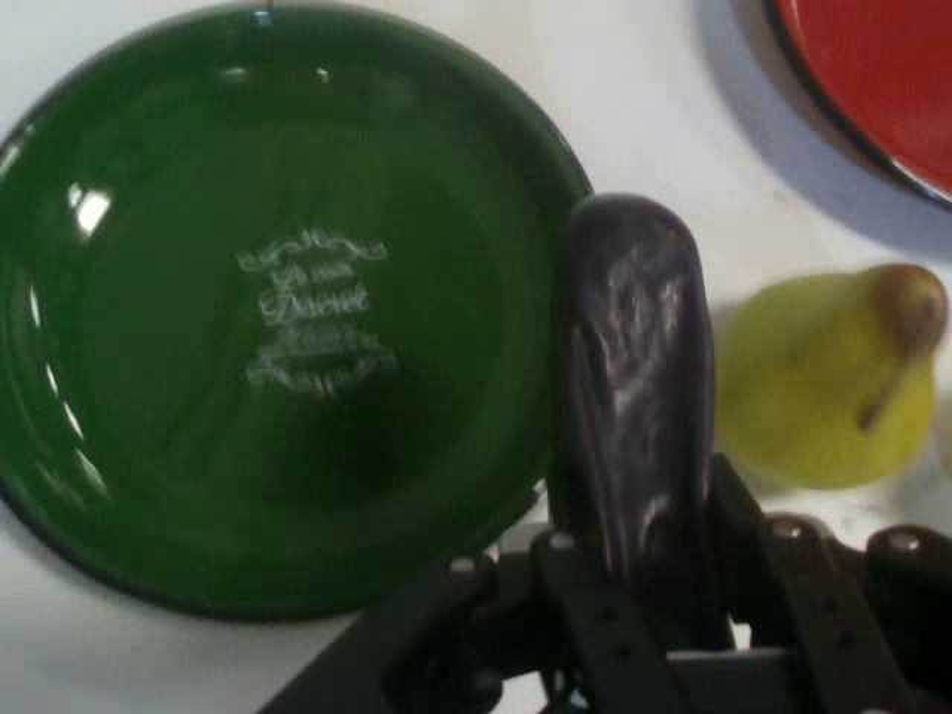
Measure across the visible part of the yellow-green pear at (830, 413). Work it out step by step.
Physical span ≈ 7.0 cm
Edges: (829, 490), (832, 274)
Span in pixels = √((832 - 829)² + (490 - 274)²) = 216 px
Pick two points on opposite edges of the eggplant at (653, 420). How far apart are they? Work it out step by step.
Physical span ≈ 3.0 cm
Edges: (553, 426), (711, 418)
Span in pixels = √((711 - 553)² + (426 - 418)²) = 158 px
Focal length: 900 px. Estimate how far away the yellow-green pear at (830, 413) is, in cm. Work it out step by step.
Distance = focal length × physical span / span in pixels = 900 × 7.0 / 216 = 29.2 cm
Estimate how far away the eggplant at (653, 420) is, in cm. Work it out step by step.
Distance = focal length × physical span / span in pixels = 900 × 3.0 / 158 = 17.1 cm
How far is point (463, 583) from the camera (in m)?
0.130
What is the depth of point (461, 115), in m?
0.335
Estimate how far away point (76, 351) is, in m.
0.315
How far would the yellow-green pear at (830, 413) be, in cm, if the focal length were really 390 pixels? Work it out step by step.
Distance = focal length × physical span / span in pixels = 390 × 7.0 / 216 = 12.6 cm
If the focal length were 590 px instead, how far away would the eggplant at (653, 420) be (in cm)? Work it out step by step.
Distance = focal length × physical span / span in pixels = 590 × 3.0 / 158 = 11.2 cm
